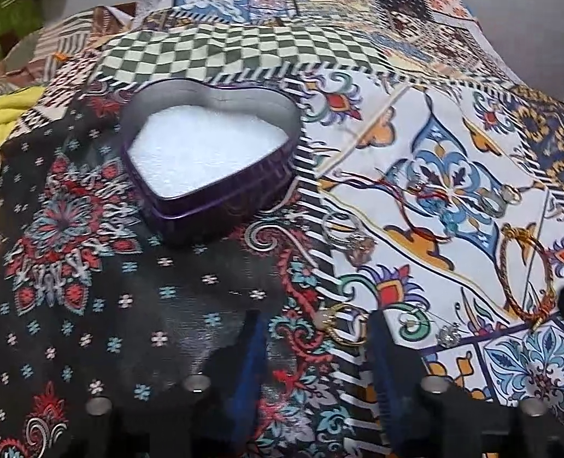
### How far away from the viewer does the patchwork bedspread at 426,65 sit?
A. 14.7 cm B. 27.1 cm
B

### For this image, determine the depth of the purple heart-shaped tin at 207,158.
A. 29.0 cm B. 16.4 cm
B

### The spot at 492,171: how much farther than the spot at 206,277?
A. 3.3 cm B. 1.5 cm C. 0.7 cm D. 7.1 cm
D

